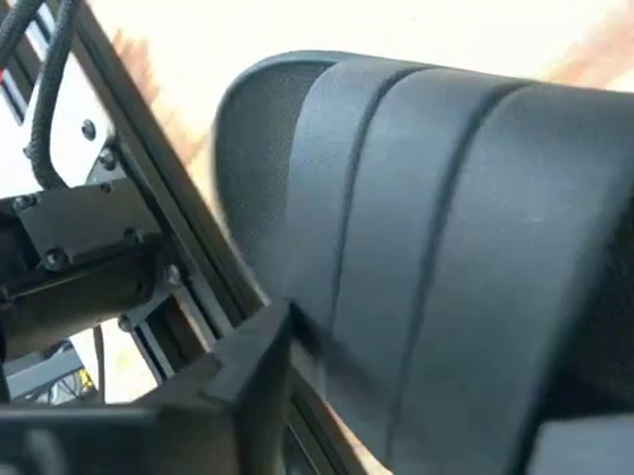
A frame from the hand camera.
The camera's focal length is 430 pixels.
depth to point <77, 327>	0.159 metres
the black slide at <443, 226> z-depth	0.072 metres
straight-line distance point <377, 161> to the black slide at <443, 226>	0.018 metres
